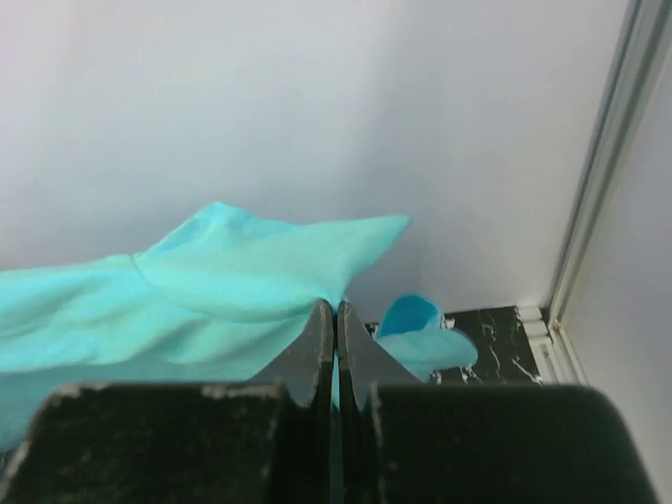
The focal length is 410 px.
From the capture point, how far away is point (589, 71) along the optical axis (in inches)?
15.77

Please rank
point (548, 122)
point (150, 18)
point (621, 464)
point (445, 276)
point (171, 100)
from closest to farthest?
point (621, 464) → point (150, 18) → point (171, 100) → point (548, 122) → point (445, 276)

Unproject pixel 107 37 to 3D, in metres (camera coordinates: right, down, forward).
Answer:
(-0.212, -0.200, 0.370)

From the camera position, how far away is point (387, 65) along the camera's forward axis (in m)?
0.396

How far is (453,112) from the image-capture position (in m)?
0.433

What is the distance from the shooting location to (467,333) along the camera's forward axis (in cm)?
69.1

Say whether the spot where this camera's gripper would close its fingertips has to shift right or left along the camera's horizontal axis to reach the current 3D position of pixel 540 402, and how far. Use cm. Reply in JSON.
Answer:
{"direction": "right", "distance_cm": 1.8}

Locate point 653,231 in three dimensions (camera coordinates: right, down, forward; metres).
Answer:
(0.309, -0.025, 0.400)

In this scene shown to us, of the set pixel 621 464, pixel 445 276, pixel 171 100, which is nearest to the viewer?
pixel 621 464

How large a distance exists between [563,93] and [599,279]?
254 millimetres

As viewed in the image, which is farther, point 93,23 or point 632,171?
point 632,171

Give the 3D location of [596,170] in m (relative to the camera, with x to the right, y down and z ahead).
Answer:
(0.293, -0.098, 0.465)

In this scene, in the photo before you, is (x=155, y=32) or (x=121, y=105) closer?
(x=155, y=32)

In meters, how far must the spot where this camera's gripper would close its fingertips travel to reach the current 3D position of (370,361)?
0.061

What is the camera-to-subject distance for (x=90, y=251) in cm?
58.5

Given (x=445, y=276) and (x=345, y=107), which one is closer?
(x=345, y=107)

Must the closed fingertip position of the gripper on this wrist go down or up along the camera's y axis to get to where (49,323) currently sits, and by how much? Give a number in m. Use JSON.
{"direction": "down", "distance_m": 0.033}

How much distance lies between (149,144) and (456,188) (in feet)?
1.187

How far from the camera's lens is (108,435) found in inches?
1.24

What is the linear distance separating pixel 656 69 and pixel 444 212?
0.256 meters

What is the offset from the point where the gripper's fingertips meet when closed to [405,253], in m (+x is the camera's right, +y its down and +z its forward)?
(0.098, -0.024, 0.455)

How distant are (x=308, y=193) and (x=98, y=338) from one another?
0.286 m

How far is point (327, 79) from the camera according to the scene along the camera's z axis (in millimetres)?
405

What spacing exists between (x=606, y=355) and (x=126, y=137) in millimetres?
654

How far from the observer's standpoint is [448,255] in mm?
611

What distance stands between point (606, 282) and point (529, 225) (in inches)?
4.65

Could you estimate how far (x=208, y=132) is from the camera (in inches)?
17.45
